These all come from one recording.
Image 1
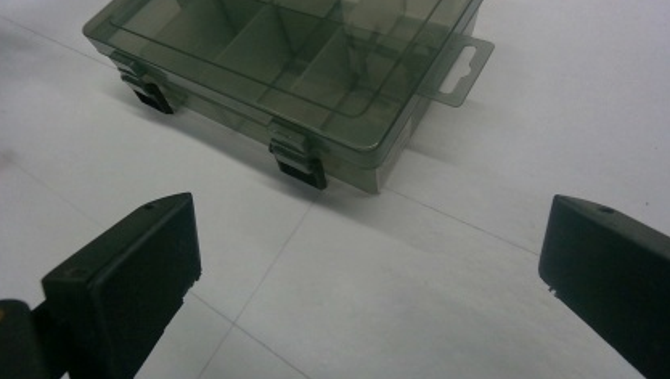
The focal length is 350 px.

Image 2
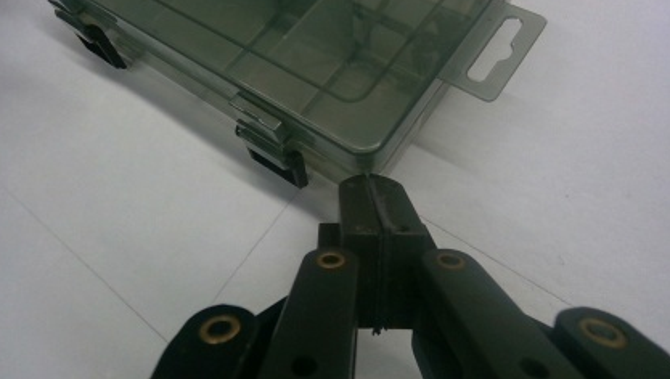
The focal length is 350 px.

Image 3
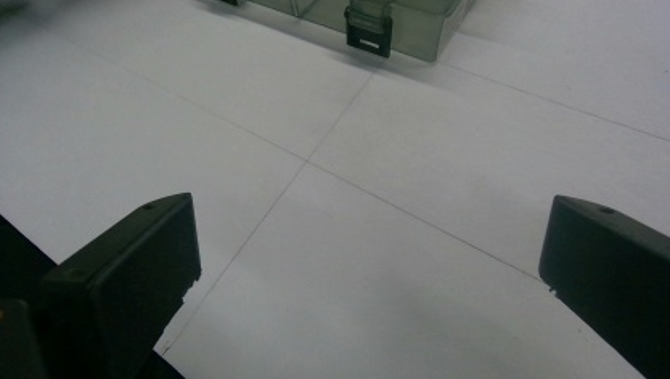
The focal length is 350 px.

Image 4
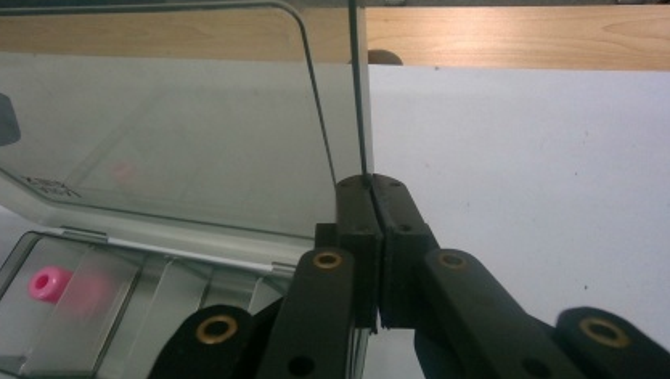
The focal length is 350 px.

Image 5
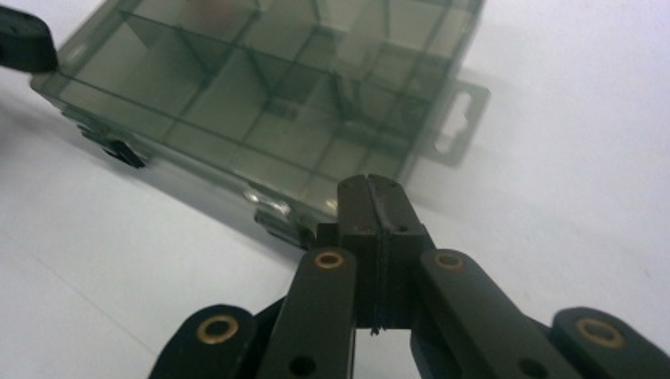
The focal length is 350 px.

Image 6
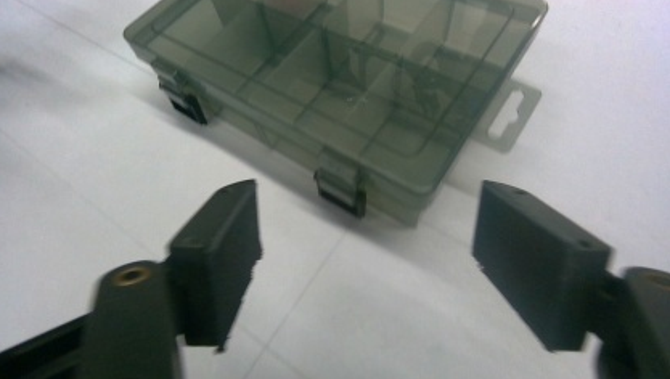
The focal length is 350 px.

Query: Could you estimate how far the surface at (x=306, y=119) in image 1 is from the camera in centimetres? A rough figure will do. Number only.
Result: 15
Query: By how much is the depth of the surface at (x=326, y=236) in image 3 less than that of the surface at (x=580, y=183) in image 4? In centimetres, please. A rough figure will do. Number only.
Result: 4
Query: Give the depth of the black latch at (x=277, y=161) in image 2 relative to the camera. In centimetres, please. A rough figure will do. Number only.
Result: 12
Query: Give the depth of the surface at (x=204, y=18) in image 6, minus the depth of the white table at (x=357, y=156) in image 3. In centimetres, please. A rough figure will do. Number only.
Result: 4
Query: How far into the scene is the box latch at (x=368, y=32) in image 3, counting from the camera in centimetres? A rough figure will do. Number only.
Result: 19
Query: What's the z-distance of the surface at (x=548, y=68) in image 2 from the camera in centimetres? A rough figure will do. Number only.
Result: 16
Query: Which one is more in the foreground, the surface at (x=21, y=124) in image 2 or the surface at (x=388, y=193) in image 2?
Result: surface at (x=388, y=193) in image 2
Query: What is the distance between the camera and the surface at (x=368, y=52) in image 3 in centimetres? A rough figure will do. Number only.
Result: 21
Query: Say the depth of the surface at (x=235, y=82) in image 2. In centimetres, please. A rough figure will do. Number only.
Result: 11
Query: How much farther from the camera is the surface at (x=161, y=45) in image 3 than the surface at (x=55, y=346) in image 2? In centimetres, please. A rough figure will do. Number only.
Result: 10
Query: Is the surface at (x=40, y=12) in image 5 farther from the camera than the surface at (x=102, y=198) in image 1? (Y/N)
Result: Y
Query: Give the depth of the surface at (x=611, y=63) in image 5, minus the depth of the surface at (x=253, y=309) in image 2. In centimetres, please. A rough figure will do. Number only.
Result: 6
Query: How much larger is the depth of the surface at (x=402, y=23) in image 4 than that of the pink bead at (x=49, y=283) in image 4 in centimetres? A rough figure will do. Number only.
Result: 14
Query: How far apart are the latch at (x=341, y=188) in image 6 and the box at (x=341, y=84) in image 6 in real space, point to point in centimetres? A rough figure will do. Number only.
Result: 9
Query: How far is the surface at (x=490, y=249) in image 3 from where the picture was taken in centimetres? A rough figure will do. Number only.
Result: 15
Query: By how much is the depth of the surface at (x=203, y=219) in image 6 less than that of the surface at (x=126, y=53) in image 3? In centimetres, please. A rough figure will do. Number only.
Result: 16
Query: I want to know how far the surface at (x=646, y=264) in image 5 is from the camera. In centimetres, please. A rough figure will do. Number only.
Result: 15
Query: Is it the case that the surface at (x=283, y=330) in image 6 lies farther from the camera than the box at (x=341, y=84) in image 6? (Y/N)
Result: N
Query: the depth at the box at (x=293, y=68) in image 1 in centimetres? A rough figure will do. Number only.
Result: 22
